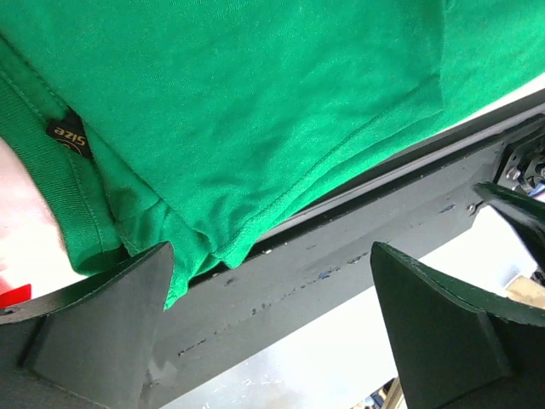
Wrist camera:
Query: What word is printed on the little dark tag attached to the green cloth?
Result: Size
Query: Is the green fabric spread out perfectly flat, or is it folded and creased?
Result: The green fabric is folded over and creased.
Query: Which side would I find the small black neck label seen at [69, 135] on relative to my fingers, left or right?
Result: left
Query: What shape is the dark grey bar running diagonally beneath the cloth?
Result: It is a long, straight bar.
